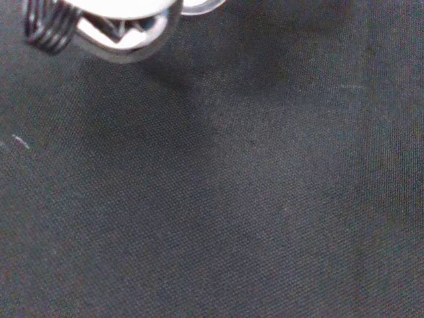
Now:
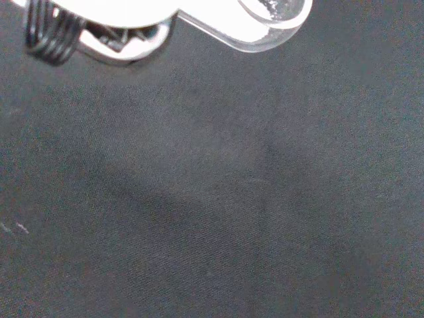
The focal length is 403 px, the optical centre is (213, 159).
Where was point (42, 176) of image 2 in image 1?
[51, 81]
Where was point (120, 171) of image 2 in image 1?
[157, 76]
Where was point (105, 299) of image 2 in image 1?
[134, 242]
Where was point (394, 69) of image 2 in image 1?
out of view
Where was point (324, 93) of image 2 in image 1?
out of view
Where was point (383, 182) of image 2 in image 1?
out of view
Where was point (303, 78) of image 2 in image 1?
out of view
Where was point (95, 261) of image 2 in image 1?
[121, 190]
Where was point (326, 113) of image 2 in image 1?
out of view
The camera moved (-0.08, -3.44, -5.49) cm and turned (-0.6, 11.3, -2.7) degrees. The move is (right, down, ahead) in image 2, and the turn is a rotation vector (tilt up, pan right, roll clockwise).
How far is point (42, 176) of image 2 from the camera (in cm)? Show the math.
Same point in image 1: (51, 81)
Lens distortion: small
With the camera's turn undone = (51, 81) rotated by (0.6, -11.3, 2.7) degrees = (-47, 58)
Parallax in y = 58 - 176 = -118 px
Pixels from centre = 58 - 159 = -101 px
Depth = (focal length * move down - pixels from centre * move ahead) / parallax = (403 * (-3.44) - (-101) * (-5.49)) / (-118) = (-1386.32 - 554.49) / (-118) = -1940.81 / (-118) = 16.4 cm
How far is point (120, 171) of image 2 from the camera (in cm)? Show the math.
Same point in image 1: (157, 76)
Lens distortion: small
With the camera's turn undone = (157, 76) rotated by (0.6, -11.3, 2.7) degrees = (77, 63)
Parallax in y = 63 - 171 = -108 px
Pixels from centre = 63 - 159 = -96 px
Depth = (focal length * move down - pixels from centre * move ahead) / parallax = (403 * (-3.44) - (-96) * (-5.49)) / (-108) = (-1386.32 - 527.04) / (-108) = -1913.36 / (-108) = 17.7 cm
